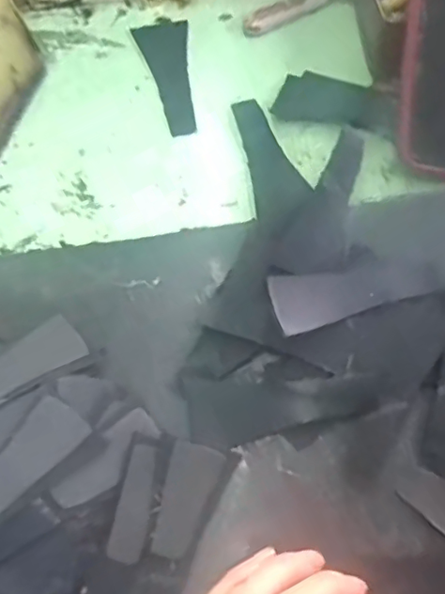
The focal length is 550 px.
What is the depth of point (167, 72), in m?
0.397
